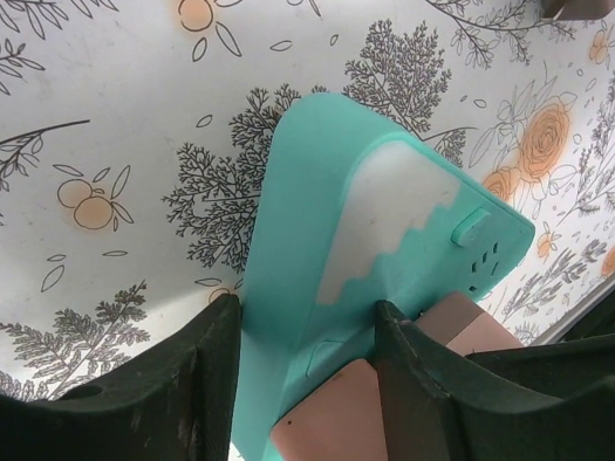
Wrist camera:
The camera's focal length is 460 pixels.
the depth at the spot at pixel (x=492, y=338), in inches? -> 5.8 in
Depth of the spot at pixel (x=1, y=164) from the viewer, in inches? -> 4.4 in
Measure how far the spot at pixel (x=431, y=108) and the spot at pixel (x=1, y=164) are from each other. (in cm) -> 14.8 cm
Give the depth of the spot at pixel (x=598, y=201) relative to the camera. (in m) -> 0.291 m
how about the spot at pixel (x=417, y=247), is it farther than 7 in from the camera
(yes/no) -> no
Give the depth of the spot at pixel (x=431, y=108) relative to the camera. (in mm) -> 184 mm
